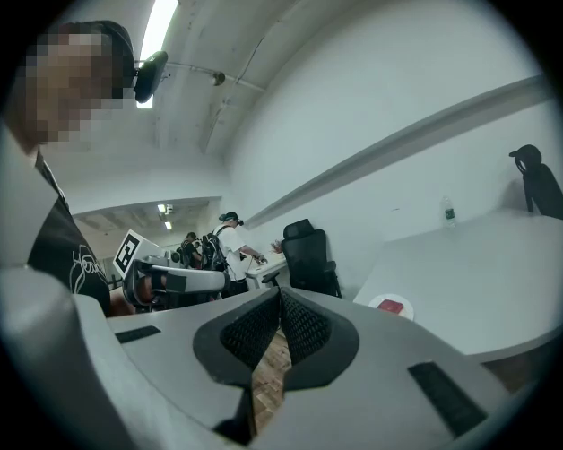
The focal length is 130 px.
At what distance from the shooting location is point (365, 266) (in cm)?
109.0

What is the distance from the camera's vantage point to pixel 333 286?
1.179 meters

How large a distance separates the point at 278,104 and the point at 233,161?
131.6 centimetres

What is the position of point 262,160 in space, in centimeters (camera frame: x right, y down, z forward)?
(-25.4, -85.7, 167.6)

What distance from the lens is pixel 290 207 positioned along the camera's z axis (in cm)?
164.5

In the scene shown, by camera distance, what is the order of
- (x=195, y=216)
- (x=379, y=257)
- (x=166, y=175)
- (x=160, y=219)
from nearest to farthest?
(x=379, y=257) → (x=166, y=175) → (x=160, y=219) → (x=195, y=216)

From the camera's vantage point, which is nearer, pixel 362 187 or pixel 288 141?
pixel 362 187

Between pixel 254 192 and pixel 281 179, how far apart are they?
599mm

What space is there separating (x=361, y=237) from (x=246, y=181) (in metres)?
1.776

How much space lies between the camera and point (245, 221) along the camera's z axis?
2286mm

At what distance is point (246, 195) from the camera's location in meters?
2.084

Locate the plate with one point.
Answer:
(408, 310)

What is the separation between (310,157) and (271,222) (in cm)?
110.1

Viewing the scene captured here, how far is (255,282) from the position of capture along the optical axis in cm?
142.5

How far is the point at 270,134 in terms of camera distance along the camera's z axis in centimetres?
148.4

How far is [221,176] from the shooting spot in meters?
2.488

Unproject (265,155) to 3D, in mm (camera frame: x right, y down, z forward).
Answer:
(-200, -887, 1612)

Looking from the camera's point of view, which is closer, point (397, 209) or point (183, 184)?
point (397, 209)
